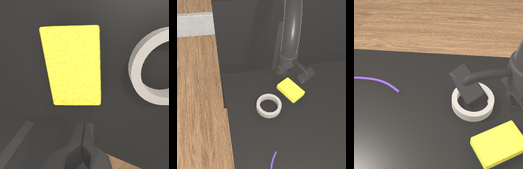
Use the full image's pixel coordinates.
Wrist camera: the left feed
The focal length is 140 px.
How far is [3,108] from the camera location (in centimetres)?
25.4

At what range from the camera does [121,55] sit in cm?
18.6

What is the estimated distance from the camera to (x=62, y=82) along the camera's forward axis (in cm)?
18.2

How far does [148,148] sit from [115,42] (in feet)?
0.678

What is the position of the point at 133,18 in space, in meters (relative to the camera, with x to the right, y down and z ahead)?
(0.060, -0.082, 0.165)

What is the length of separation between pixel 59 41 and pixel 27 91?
0.371ft

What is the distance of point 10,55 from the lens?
21.0 cm

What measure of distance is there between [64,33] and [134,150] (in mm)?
242

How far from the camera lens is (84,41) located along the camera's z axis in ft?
0.513

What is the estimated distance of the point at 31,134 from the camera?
60.1cm

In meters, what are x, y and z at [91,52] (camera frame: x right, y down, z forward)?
(0.008, -0.037, 0.160)

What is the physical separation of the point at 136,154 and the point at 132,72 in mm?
183

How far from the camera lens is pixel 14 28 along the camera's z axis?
7.59 inches

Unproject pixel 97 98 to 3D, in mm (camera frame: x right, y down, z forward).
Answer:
(19, 19, 185)

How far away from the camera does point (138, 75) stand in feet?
0.557

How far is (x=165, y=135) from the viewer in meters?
0.233
